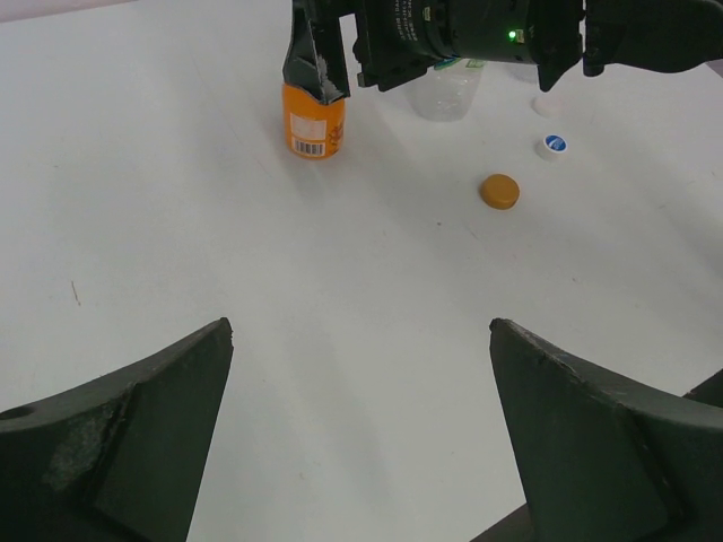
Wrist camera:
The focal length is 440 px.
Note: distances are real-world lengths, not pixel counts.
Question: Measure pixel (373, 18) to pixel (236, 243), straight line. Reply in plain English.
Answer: Estimated: 9.1 inches.

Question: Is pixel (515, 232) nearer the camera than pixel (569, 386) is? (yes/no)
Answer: no

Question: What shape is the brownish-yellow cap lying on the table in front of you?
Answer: The cap is round, like a short, flat disc.

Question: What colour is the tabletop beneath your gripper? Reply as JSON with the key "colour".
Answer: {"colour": "white"}

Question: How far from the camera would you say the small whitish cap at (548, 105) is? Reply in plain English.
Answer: Maybe 21.6 inches.

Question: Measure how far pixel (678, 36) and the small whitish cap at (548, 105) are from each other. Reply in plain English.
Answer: Roughly 15.2 inches in a straight line.

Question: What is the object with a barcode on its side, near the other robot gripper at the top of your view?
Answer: an orange container

